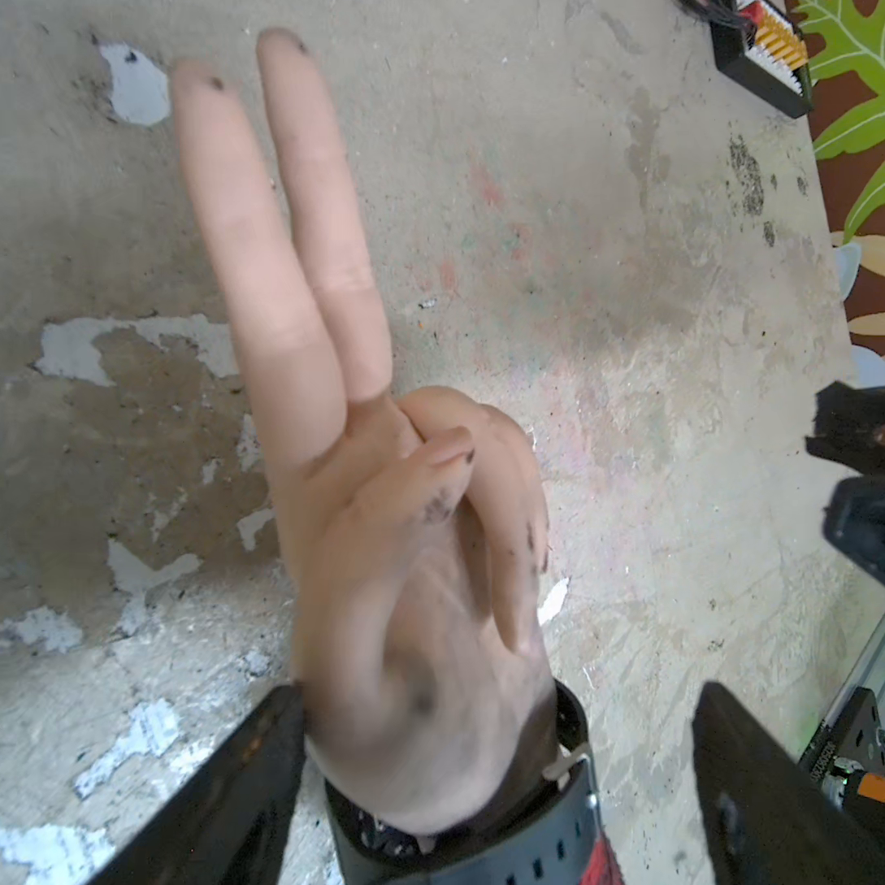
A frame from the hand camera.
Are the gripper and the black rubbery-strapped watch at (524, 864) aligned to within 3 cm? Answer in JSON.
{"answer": false}
